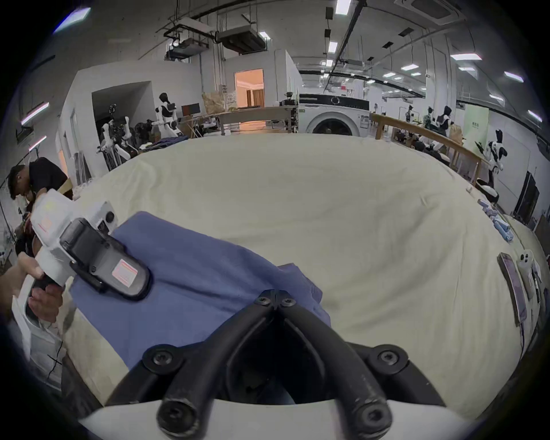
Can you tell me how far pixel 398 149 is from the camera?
587 mm

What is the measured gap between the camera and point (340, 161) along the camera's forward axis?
391mm

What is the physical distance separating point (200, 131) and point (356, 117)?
3.985 m

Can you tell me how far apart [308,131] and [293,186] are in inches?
45.78

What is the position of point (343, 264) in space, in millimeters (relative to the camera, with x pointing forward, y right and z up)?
(149, 68, -44)

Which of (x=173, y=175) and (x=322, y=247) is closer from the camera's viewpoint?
(x=322, y=247)

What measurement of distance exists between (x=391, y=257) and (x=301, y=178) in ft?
0.694

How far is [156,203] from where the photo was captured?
10.16 inches

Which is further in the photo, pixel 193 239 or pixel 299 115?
pixel 299 115

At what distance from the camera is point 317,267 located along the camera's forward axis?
0.488 feet

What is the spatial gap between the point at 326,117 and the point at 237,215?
1270 mm

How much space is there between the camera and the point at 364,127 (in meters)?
1.049

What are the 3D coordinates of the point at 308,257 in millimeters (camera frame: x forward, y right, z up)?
(159, 34, -38)

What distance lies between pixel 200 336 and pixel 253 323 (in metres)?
0.086

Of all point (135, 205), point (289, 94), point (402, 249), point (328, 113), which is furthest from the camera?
point (289, 94)

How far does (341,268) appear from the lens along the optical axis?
145 mm

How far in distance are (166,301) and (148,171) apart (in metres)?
0.492

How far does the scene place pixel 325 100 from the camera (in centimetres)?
99.2

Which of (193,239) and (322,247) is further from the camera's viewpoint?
(193,239)

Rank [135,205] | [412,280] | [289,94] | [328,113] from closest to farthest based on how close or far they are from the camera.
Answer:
[412,280], [135,205], [328,113], [289,94]

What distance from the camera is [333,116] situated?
3.477 ft

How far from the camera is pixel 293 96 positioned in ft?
7.239

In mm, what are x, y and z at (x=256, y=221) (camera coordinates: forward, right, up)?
(206, -23, -2)
